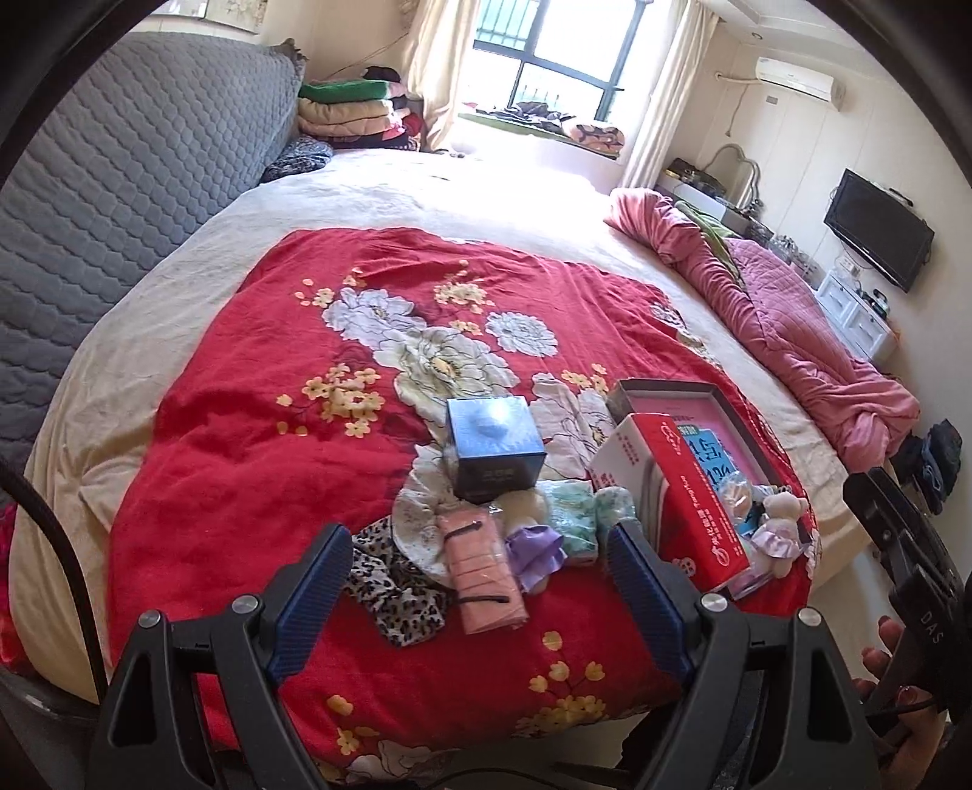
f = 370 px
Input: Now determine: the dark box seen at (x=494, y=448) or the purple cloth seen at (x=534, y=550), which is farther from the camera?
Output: the dark box
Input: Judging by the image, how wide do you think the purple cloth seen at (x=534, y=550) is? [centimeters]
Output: 4.3 cm
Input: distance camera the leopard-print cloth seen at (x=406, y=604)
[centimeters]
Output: 24.1 cm
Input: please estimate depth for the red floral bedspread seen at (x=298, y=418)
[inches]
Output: 13.7 in
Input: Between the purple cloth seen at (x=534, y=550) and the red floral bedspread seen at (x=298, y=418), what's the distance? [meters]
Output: 0.261 m
